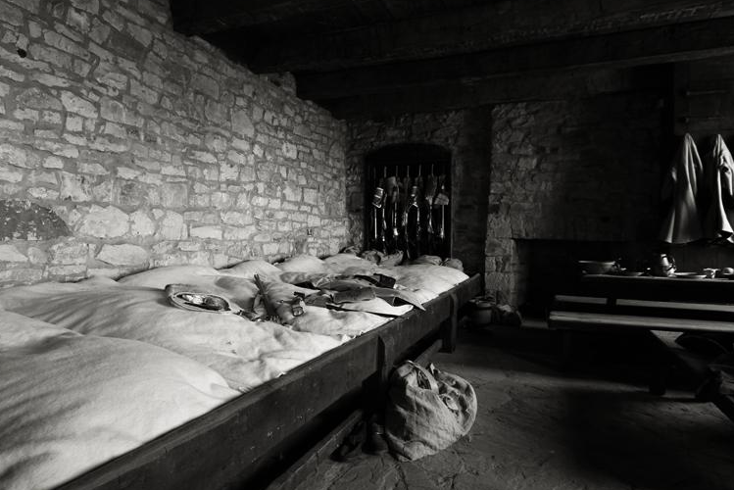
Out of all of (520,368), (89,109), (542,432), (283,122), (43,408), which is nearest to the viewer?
(43,408)

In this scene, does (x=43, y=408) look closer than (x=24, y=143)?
Yes

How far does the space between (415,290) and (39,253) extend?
8.72 feet

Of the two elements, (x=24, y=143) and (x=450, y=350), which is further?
(x=450, y=350)

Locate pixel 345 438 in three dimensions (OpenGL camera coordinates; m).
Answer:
(-0.11, -1.05, -2.41)

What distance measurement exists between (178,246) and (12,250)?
1268 millimetres

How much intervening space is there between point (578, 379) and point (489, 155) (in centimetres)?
339

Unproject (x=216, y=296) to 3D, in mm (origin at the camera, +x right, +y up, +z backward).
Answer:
(-828, -282, -2457)

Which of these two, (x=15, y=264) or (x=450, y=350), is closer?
(x=15, y=264)

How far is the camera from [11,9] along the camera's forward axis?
2.68m

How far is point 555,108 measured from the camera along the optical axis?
5622 millimetres

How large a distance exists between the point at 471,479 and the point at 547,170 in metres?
4.52

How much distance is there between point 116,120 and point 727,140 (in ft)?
19.6

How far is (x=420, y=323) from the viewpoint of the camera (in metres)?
3.24

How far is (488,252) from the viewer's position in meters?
5.98

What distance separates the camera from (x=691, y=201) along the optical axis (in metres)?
4.70

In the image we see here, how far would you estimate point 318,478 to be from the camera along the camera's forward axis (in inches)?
85.4

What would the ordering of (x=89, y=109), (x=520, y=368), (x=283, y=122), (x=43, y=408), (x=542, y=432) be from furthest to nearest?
(x=283, y=122) > (x=520, y=368) > (x=89, y=109) > (x=542, y=432) > (x=43, y=408)

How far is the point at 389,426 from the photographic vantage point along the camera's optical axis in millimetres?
2477

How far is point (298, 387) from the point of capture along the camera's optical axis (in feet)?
5.61

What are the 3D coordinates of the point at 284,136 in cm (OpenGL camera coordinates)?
(-100, 133, -543)

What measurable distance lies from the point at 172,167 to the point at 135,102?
575 millimetres

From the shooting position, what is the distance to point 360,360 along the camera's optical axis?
7.38 ft
